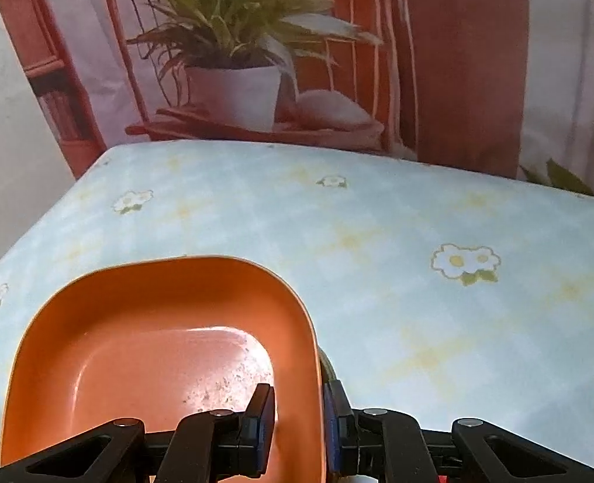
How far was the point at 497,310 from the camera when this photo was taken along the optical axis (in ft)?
0.77

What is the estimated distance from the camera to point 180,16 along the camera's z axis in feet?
1.54

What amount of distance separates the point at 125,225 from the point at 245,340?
246 mm

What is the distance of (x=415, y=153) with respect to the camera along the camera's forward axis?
0.46 meters

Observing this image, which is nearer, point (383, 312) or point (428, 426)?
point (428, 426)

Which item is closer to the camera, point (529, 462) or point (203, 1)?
point (529, 462)

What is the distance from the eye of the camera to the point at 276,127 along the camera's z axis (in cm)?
51.2

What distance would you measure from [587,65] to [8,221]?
3.793 ft

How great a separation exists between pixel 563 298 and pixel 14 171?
3.583 feet

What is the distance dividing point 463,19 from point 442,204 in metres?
0.18

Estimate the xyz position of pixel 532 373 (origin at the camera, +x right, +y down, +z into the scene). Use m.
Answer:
(0.126, 0.067, 0.199)

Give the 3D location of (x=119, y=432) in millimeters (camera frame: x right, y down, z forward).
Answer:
(-38, 40, 81)

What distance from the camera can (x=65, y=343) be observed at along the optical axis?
177 mm

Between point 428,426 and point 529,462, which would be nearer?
point 529,462

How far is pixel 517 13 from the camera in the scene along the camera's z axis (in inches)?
11.95

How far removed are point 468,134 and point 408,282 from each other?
0.737 ft

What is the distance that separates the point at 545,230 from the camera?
282 mm

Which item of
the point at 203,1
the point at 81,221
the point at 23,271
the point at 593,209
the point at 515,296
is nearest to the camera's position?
the point at 515,296

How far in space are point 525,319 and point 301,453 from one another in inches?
6.52

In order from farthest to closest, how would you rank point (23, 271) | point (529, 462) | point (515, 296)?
point (23, 271)
point (515, 296)
point (529, 462)

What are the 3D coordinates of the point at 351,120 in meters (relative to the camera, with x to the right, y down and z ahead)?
(0.060, -0.134, 0.468)

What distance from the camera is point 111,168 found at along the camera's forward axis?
48.6 centimetres

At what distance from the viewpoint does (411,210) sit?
321 millimetres
